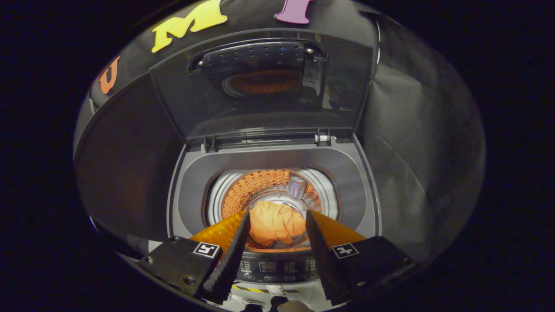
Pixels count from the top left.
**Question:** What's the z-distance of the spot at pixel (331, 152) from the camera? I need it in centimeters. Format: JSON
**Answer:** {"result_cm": 24.4}

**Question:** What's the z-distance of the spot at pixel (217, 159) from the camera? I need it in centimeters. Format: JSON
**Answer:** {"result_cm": 26.3}

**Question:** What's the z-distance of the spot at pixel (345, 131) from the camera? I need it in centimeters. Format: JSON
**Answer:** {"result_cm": 25.5}

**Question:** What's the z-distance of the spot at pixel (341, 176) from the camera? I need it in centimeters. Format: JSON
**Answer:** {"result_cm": 24.1}

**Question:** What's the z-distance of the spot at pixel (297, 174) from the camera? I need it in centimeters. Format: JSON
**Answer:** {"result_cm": 28.9}

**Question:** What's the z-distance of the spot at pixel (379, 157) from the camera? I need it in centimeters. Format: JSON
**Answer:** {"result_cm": 50.4}

